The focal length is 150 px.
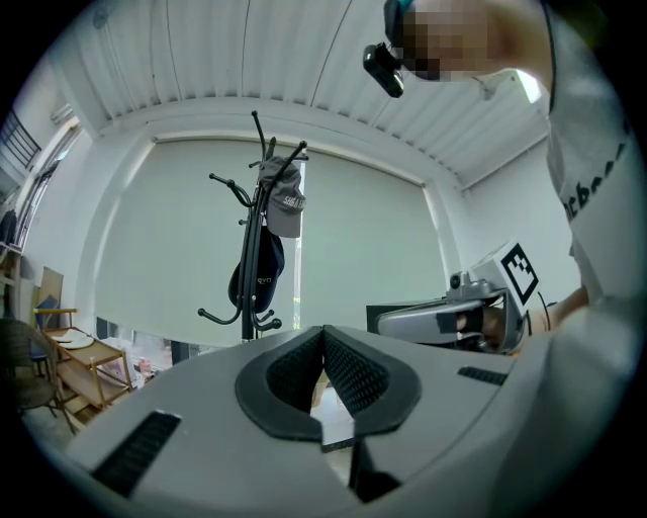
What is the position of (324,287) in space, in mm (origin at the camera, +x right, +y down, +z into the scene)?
(20, 234, 1076)

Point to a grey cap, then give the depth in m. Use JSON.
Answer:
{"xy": [286, 199], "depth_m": 0.432}

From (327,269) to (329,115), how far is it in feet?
5.40

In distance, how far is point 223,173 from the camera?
3.552ft

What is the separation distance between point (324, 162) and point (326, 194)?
44.1cm

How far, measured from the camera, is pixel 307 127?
4.244 feet

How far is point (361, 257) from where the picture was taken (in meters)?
1.25

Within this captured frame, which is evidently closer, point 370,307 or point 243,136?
point 370,307

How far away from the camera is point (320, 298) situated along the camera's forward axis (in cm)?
104.6

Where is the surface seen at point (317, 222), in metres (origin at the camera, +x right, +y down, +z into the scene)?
(-0.027, -0.269, 1.216)

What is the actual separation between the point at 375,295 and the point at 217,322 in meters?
1.12

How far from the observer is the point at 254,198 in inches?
17.17

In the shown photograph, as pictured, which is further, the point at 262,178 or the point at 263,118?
the point at 263,118

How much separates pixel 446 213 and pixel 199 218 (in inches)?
103.52

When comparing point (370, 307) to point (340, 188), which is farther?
point (340, 188)

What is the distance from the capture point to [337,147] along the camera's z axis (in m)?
1.46

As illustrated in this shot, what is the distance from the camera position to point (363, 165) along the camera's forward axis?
1638 millimetres

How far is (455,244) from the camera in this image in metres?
1.49
